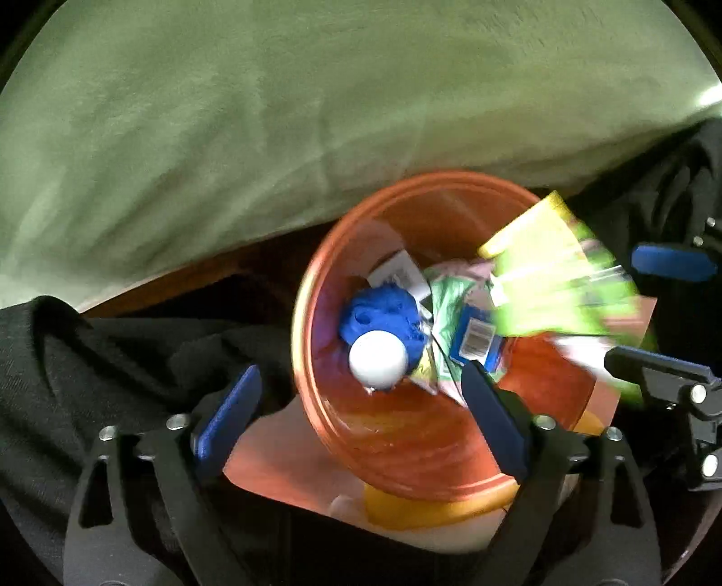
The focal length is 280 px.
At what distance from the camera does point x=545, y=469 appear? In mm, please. approx. 48 millimetres
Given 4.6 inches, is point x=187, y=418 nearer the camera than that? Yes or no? yes
